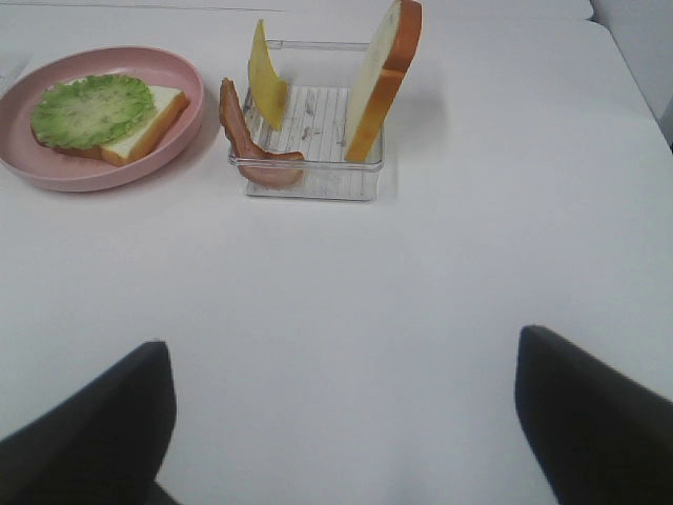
[INFO] pixel column 188, row 305 camera range: 408 mm
[INFO] pixel column 276, row 25 camera range: 666 mm
[INFO] pixel column 609, row 382 camera range: 91 mm
[INFO] pixel column 420, row 52 camera range: 626 mm
[INFO] pixel column 369, row 291 camera range: 413 mm
[INFO] pixel column 28, row 79 camera range: 552 mm
[INFO] measured distance pixel column 28, row 79 to pixel column 609, row 382: 618 mm
